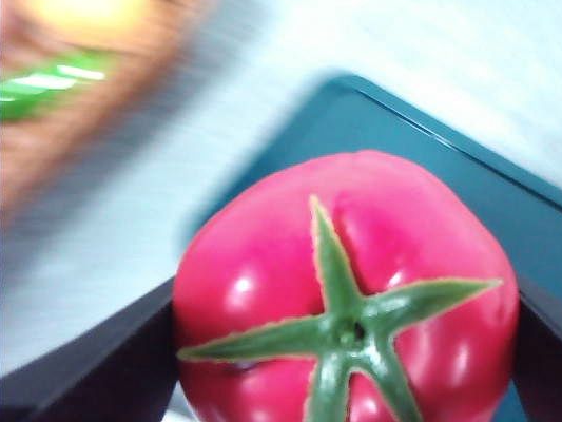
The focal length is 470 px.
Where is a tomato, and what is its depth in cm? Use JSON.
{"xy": [360, 305], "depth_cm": 8.4}
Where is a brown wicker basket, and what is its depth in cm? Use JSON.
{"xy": [36, 147], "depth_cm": 25.5}
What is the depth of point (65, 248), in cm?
29.3
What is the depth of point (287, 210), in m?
0.092
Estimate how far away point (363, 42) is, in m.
0.346
